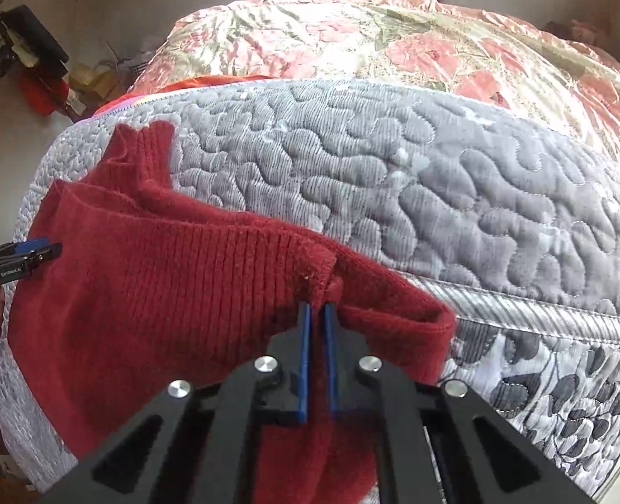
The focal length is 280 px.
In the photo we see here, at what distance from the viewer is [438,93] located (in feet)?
0.496

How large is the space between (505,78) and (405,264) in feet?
2.198

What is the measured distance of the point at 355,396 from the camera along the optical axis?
6.9 cm

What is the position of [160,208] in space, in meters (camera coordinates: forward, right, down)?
(0.159, -0.096, -0.027)

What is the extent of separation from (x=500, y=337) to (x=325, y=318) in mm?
90

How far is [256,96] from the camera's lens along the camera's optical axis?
0.188 metres

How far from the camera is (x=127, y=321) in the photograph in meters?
0.146

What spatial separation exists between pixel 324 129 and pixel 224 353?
0.140 meters

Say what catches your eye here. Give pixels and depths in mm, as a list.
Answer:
- floral bedspread (405, 46): 536 mm

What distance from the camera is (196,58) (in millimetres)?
690

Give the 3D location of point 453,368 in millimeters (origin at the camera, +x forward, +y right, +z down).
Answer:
(116, 71, 59)

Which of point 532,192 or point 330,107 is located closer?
point 532,192

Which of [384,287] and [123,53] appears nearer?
[384,287]

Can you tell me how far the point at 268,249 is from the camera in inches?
5.21

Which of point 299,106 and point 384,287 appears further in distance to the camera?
point 299,106

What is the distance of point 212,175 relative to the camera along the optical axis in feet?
0.594

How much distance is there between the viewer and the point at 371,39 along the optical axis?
568 mm

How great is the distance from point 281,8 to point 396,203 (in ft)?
3.336
